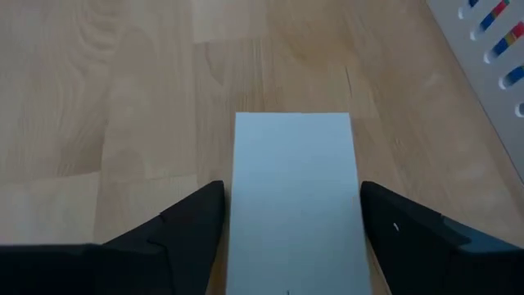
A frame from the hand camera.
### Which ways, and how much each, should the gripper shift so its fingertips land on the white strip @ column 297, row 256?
1 mm right, then 9 mm down, then 26 mm back

